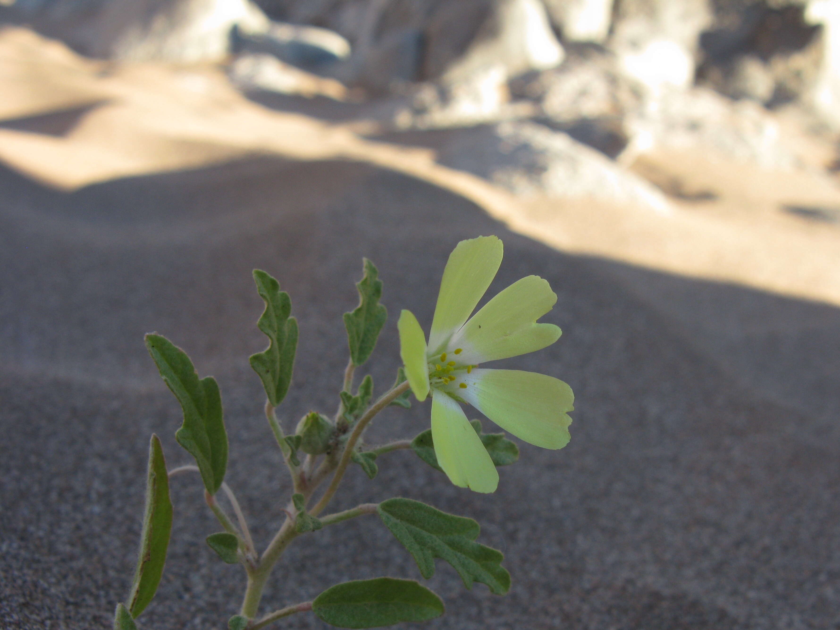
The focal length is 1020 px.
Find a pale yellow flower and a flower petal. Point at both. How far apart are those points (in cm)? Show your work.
Pale yellow flower: pixel (478, 347), depth ≈ 13.8 cm
Flower petal: pixel (464, 285), depth ≈ 13.7 cm
Difference in the image plane ≈ 0.9 cm
Depth difference = 13.8 - 13.7 = 0.1 cm
Straight-line distance = √(difference in the image plane² + depth difference²) = √(0.9² + 0.1²) = 0.9 cm
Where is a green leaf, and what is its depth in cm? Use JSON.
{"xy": [152, 531], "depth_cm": 13.8}
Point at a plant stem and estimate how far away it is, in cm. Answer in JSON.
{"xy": [353, 444], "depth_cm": 13.8}
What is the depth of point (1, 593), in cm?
17.1
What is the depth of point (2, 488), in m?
0.207
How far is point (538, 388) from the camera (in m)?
0.137
